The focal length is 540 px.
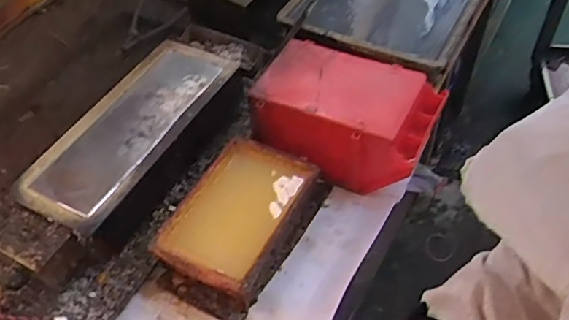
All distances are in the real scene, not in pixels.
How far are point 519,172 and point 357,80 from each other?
1.306 feet

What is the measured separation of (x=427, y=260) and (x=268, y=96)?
1092 millimetres

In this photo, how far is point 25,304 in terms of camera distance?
662 mm

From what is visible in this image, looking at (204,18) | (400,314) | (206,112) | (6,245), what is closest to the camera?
(6,245)

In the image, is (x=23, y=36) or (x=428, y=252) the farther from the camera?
(x=428, y=252)

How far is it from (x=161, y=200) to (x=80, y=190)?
0.378ft

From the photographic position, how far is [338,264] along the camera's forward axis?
68.5cm

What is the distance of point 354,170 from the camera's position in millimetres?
716

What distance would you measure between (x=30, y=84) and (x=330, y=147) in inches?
22.38

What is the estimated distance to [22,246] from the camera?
0.634m

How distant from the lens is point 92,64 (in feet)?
3.207

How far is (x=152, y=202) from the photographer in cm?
75.5

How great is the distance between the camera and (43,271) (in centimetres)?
62.4

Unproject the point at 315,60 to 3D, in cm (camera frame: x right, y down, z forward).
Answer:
(4.3, -13.9, 75.7)

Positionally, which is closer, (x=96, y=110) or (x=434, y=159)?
(x=96, y=110)

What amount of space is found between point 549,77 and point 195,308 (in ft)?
5.948

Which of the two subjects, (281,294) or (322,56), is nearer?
(281,294)

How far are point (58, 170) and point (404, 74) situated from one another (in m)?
0.468

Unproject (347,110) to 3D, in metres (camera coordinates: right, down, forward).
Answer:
(0.080, -0.062, 0.687)

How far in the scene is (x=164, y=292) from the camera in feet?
2.181

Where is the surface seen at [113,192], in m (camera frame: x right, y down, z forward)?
(-0.209, 0.040, 0.664)

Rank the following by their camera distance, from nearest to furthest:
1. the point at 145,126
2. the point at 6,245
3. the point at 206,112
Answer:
the point at 6,245
the point at 145,126
the point at 206,112

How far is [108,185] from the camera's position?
695 mm
